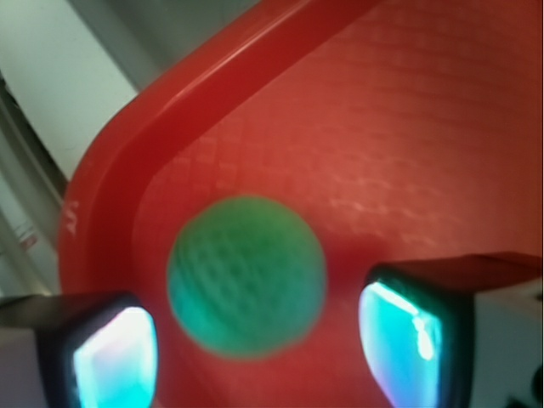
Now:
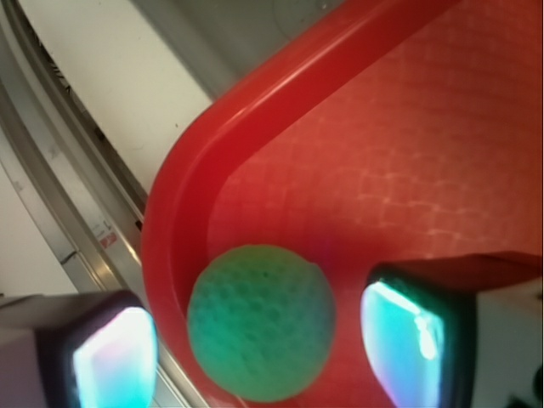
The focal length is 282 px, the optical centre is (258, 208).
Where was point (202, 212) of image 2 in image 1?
[127, 212]
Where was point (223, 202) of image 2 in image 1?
[150, 202]
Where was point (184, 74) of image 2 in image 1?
[115, 74]
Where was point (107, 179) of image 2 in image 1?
[37, 180]
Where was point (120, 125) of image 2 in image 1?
[51, 125]
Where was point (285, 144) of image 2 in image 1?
[212, 144]
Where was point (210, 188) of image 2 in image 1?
[135, 188]
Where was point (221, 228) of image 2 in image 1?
[148, 228]
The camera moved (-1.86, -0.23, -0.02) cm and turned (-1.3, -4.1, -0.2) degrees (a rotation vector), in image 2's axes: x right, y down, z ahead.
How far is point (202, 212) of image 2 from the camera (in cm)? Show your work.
In image 1: (127, 212)
Lens distortion: small
Corrected for the turn = (127, 212) rotated by (1.3, 4.1, 0.2) degrees = (151, 205)
Disparity in x = 151 - 202 = -51 px
Pixels from centre = 151 - 258 = -107 px
Depth = (focal length * move right - pixels from centre * move ahead) / disparity = (282 * (-1.86) - (-107) * (-0.02)) / (-51) = (-524.52 - 2.14) / (-51) = -526.66 / (-51) = 10.3 cm
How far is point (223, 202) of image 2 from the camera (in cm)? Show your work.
In image 1: (150, 202)
Lens distortion: small
Corrected for the turn = (150, 202) rotated by (1.3, 4.1, 0.2) degrees = (173, 195)
Disparity in x = 173 - 223 = -50 px
Pixels from centre = 173 - 258 = -85 px
Depth = (focal length * move right - pixels from centre * move ahead) / disparity = (282 * (-1.86) - (-85) * (-0.02)) / (-50) = (-524.52 - 1.7) / (-50) = -526.22 / (-50) = 10.5 cm
